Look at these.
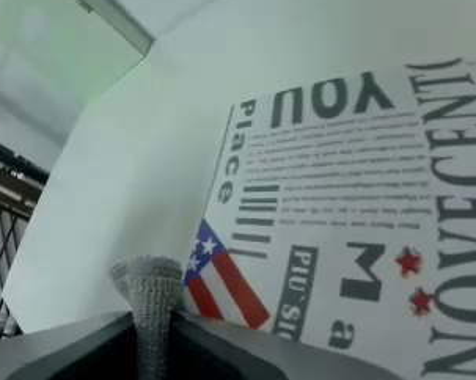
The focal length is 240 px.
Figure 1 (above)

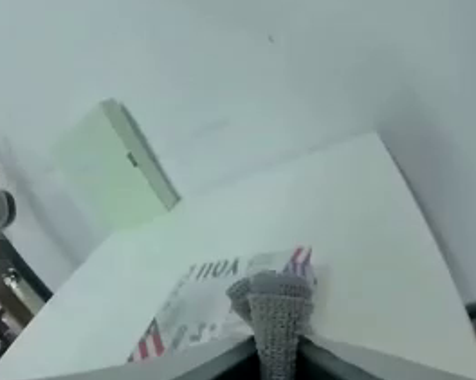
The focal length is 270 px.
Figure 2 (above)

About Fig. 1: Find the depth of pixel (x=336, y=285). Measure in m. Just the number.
0.08
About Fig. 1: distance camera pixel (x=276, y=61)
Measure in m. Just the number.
0.22
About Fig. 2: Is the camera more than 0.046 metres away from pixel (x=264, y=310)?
yes
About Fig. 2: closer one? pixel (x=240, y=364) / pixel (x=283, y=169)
pixel (x=240, y=364)
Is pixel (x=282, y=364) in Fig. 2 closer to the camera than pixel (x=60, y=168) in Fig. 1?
yes
